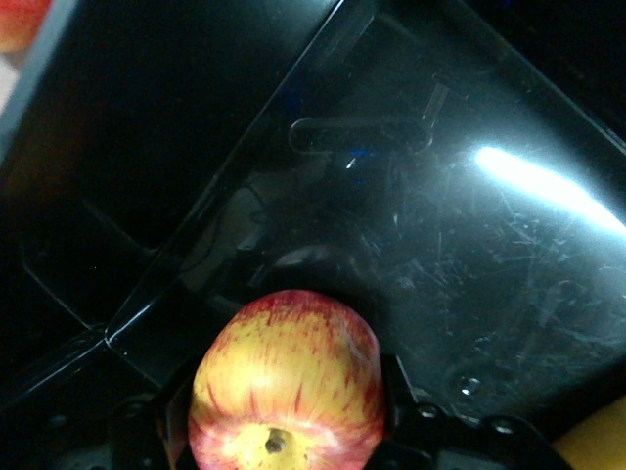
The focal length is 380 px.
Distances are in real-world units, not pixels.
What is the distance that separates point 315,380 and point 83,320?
11.2cm

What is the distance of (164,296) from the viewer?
181mm

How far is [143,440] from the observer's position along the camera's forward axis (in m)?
0.092

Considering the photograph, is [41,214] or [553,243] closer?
[41,214]

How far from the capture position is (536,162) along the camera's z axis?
14.3cm

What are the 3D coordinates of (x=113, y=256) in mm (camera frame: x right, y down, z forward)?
(-75, 6, 139)

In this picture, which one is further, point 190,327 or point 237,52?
point 190,327

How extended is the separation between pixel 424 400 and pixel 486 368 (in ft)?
0.105

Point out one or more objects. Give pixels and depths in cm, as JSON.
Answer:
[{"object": "apple", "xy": [287, 384], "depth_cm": 11.6}]

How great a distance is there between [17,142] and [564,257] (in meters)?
0.177

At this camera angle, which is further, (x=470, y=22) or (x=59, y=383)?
(x=59, y=383)

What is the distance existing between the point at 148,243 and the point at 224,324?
5.2 cm

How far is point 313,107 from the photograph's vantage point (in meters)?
0.149

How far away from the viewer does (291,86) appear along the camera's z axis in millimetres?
149

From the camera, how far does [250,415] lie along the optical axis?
11.6cm

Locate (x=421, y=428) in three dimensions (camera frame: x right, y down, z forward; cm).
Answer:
(2.9, 5.2, 10.3)

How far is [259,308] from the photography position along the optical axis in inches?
5.55

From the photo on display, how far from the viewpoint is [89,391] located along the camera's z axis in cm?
17.5
